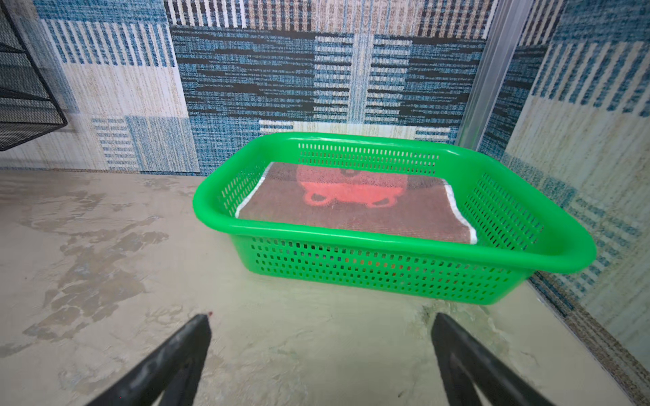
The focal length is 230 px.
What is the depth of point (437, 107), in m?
0.454
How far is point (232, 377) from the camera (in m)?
0.188
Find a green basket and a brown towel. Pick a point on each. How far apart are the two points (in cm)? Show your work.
Green basket: at (531, 237), depth ≈ 24.2 cm
Brown towel: at (330, 198), depth ≈ 29.7 cm
Difference across the image ≈ 21.5 cm
Depth difference = 29.7 − 24.2 = 5.5 cm
Total distance = √(difference across the image² + depth difference²) = √(21.5² + 5.5²) = 22.2 cm
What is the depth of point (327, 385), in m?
0.186
